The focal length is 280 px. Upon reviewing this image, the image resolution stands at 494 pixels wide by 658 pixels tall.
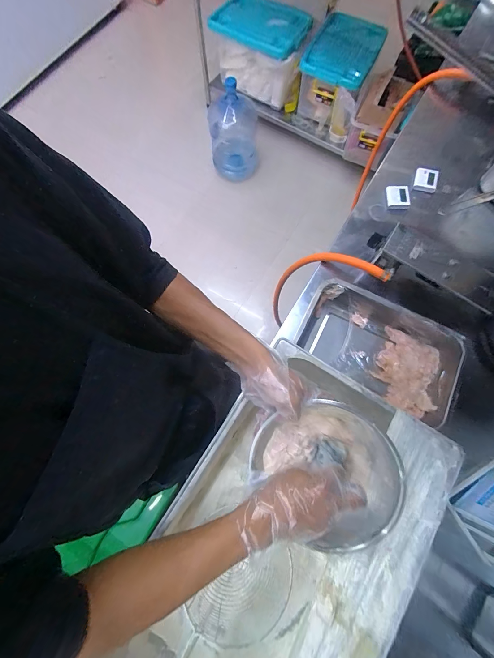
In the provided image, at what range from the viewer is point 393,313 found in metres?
0.573

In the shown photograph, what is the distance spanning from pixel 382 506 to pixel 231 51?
2.315m

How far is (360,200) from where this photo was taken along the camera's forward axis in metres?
0.732

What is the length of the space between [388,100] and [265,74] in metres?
0.750

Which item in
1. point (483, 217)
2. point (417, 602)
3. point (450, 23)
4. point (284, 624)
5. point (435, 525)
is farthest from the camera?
point (450, 23)

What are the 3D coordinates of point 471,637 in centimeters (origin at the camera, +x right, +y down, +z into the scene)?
(37.5, 51.6, 46.8)

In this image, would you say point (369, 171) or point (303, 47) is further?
point (369, 171)

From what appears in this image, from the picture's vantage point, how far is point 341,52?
1458 millimetres

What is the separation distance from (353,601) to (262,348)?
349 mm

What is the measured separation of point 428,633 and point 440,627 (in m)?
0.028

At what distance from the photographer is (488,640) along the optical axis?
0.444 metres

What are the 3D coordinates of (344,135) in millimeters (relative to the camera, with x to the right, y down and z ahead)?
(583, -1160, 1674)

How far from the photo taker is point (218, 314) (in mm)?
386

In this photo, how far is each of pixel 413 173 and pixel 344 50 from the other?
4.200ft

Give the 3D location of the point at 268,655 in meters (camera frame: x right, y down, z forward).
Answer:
(0.034, 0.529, 0.452)

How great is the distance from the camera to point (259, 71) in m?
1.664

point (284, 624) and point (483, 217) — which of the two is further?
point (483, 217)

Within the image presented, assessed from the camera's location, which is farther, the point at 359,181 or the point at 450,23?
the point at 359,181

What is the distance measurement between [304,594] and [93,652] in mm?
373

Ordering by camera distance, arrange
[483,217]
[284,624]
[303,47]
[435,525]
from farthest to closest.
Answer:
[303,47] → [483,217] → [284,624] → [435,525]

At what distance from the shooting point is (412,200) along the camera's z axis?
0.724m

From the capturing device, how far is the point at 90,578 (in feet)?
0.944

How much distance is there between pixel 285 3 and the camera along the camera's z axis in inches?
66.26
